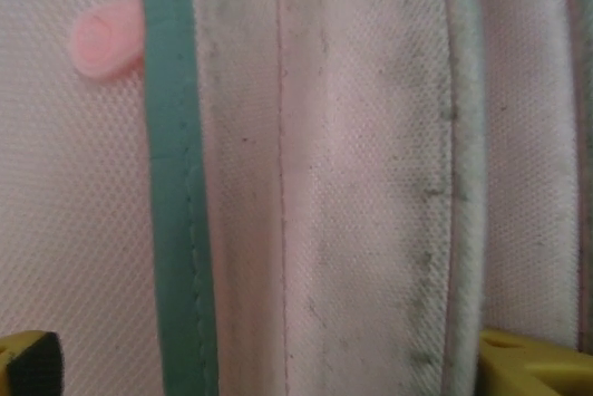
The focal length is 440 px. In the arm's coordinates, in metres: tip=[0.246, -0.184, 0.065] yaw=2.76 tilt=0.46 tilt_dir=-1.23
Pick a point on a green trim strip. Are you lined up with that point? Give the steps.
Green trim strip: at (173, 254)
Going straight down, the gripper lands at: (243, 349)
Gap right in the picture: about -0.014 m
Gap up in the picture: about 0.020 m
Picture right, in the arm's axes = (cos(yaw), sin(yaw)) = (cos(2.76), sin(2.76)) = (-0.928, 0.372)
Picture up, in the arm's axes = (-sin(yaw), cos(yaw)) = (-0.372, -0.928)
Move = gap right * picture right + gap up * picture up = -0.014 * (-0.928, 0.372) + 0.020 * (-0.372, -0.928) = (0.006, -0.024) m
Target = tip + move = (0.246, -0.184) + (0.006, -0.024) = (0.252, -0.208) m
Length of the move = sqrt(0.006^2 + (-0.024)^2) = 0.025 m
Lined up (within 0.02 m)? 0.025 >= 0.02, so no
